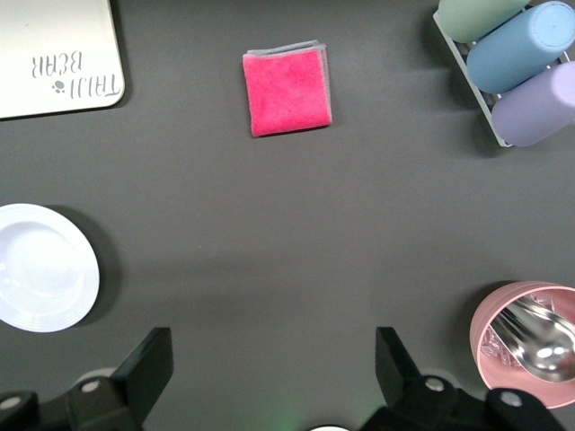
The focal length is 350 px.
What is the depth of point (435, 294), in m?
0.577
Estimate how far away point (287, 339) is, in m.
0.605
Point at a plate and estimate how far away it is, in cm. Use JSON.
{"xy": [48, 264], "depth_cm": 58.5}
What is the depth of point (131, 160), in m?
0.554
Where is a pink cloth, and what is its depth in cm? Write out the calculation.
Position in the image: (286, 76)
Edge pixels: (282, 46), (293, 130)
Apparent span = sqrt((293 - 282)**2 + (130 - 46)**2) = 85 px
Physical span ~ 12.2 cm
Depth = focal length * physical span / apparent span = 350 * 12.2 / 85 = 50.2 cm
